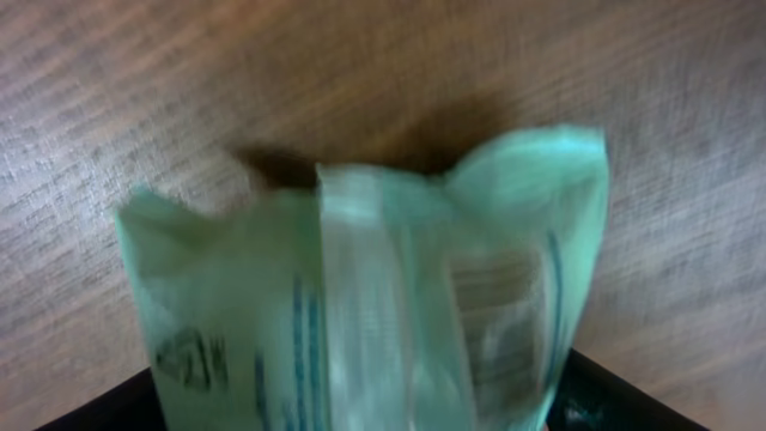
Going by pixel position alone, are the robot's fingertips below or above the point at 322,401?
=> above
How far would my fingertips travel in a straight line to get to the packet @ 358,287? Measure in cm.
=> around 3.8 centimetres
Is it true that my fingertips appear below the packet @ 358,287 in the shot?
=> yes
